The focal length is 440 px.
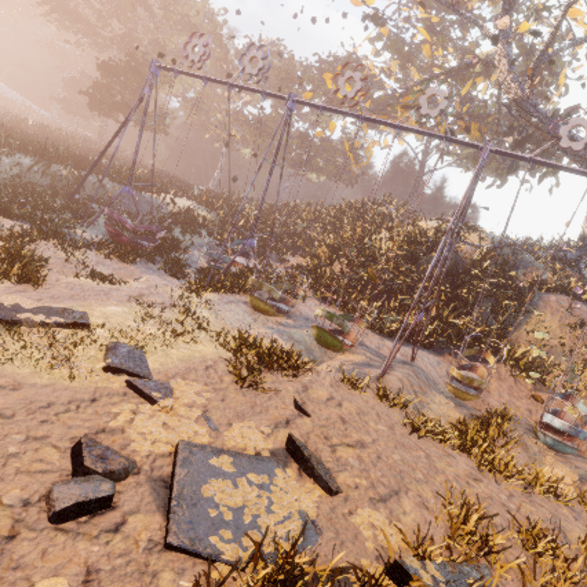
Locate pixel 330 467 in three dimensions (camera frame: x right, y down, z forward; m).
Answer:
(0.55, 2.57, 6.28)

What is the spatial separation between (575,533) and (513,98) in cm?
1954

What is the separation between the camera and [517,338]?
1618cm

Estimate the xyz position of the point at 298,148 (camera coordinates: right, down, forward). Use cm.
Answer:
(75, -1577, 4985)

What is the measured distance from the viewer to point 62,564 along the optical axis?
3.74 m

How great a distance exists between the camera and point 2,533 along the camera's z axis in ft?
12.7

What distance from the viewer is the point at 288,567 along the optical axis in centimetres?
403

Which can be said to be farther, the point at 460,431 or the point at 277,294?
the point at 277,294

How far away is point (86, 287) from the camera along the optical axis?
10594 mm

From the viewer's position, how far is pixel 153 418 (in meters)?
6.15

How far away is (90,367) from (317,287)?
39.5 feet

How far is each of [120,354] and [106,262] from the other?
734cm

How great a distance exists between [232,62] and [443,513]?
60307 mm

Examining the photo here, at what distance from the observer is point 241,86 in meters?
14.5

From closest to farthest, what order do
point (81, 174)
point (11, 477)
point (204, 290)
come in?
1. point (11, 477)
2. point (204, 290)
3. point (81, 174)

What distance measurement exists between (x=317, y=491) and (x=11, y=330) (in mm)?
5438

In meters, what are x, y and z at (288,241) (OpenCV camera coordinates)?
(-0.19, -3.06, 27.37)

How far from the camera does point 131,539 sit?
416cm

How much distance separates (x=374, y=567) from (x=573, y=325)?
608 inches

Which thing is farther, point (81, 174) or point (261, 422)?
point (81, 174)

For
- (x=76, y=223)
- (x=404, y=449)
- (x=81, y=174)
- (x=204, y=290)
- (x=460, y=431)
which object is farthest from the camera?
(x=81, y=174)

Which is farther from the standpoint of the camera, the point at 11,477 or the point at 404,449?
the point at 404,449

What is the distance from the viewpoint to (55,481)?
4616 mm
